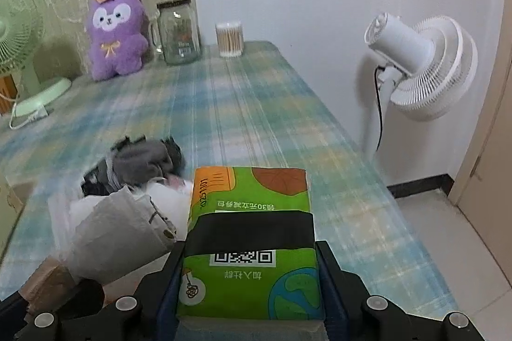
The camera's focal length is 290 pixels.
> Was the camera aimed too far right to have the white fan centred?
No
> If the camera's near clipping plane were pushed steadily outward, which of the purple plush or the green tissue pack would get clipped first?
The green tissue pack
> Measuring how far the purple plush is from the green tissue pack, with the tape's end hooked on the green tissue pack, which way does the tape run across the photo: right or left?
Left
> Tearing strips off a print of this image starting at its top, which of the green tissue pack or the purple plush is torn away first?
The purple plush
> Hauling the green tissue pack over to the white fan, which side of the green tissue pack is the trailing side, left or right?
Left
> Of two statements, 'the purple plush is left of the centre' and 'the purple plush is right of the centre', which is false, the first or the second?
The second
